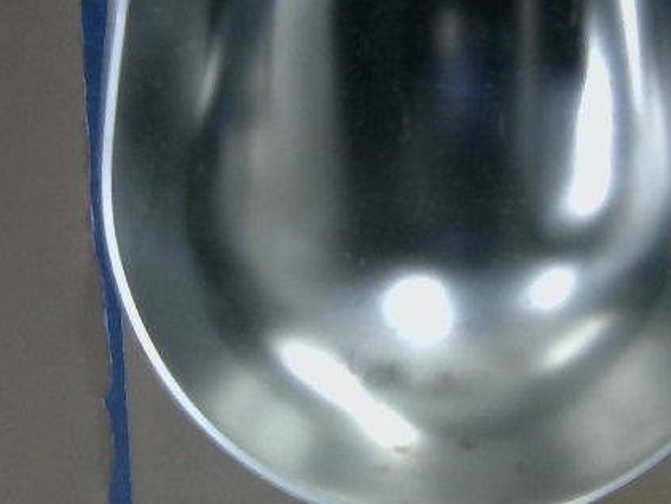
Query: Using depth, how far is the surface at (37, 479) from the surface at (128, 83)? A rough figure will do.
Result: The 3D distance between the surface at (37, 479) and the surface at (128, 83) comes to 23cm.
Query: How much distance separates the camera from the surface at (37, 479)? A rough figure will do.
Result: From where the picture was taken, the surface at (37, 479) is about 32cm away.
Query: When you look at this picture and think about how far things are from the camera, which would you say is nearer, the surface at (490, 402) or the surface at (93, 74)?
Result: Measured from the camera, the closer of the surface at (490, 402) and the surface at (93, 74) is the surface at (490, 402).
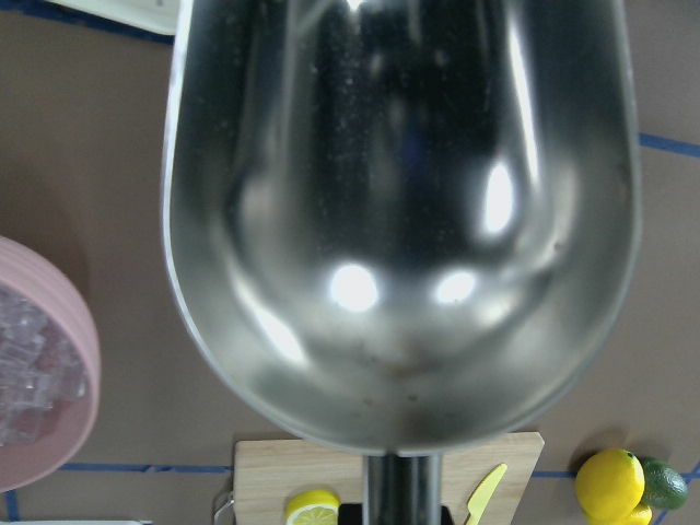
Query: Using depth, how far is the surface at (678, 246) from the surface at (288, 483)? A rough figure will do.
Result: The 3D distance between the surface at (678, 246) and the surface at (288, 483) comes to 44cm.
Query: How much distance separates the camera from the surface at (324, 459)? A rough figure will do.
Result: From where the picture was taken, the surface at (324, 459) is about 51cm away.
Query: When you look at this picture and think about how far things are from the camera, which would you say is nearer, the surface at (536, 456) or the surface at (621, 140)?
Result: Measured from the camera, the closer of the surface at (536, 456) and the surface at (621, 140) is the surface at (621, 140).
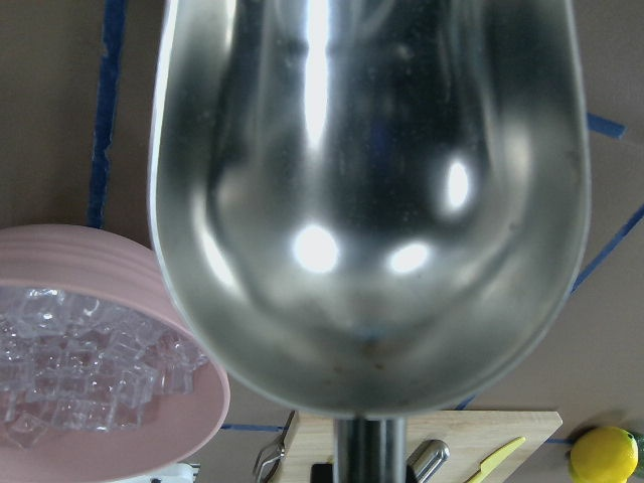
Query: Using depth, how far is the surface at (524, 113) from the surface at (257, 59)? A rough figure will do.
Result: The 3D distance between the surface at (524, 113) and the surface at (257, 59) comes to 9cm.
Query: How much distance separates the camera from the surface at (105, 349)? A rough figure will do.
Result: From where the picture was taken, the surface at (105, 349) is about 29cm away.
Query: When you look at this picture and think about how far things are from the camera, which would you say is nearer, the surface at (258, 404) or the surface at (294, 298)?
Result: Measured from the camera, the closer of the surface at (258, 404) and the surface at (294, 298) is the surface at (294, 298).
